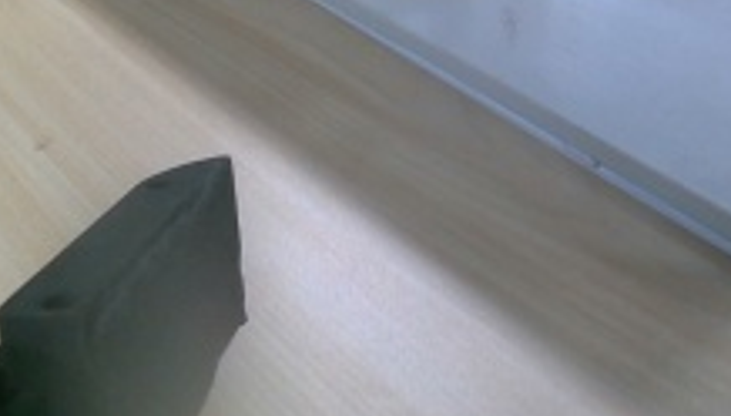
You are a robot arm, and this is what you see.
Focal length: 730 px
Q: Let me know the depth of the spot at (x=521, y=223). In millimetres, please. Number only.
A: 194
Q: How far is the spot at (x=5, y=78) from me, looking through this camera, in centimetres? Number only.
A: 25.8
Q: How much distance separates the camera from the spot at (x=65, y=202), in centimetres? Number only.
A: 22.3
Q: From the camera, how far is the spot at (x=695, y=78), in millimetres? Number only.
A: 192
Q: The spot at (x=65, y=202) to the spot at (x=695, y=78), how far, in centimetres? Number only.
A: 18.4
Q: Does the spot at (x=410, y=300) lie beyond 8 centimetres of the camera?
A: yes
